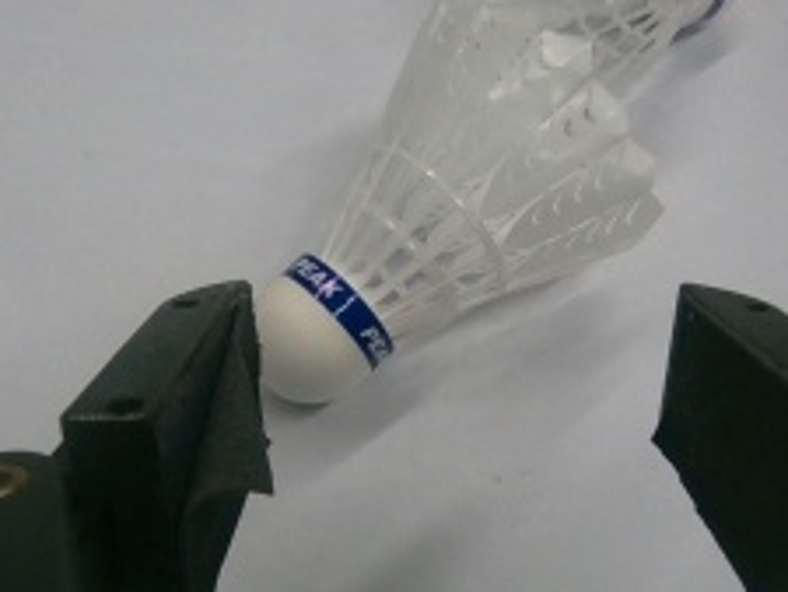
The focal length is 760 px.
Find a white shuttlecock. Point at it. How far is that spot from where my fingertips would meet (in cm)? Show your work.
Where the fingertips would meet: pixel (461, 357), depth ~ 10.8 cm
White shuttlecock: pixel (502, 194), depth ~ 13.9 cm
Ahead = object depth - fingertip depth = 13.9 - 10.8 = 3.1 cm
Right of the fingertips ~ 0.9 cm
Down from the fingertips ~ -3.1 cm
Distance = sqrt(ahead**2 + right**2 + down**2) = sqrt(3.1**2 + 0.9**2 + (-3.1)**2) = 4.5 cm
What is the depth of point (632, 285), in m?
0.186
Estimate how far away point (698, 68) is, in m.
0.227
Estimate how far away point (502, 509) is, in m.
0.155
